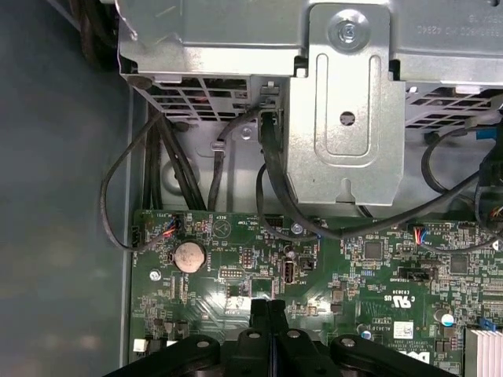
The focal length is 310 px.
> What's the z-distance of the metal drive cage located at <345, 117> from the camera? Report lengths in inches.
5.1
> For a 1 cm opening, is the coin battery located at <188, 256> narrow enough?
no
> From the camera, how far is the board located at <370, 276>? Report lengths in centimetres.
20.9
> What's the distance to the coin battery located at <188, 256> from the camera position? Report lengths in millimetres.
204
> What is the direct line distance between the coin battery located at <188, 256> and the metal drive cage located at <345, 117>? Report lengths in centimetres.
13.2
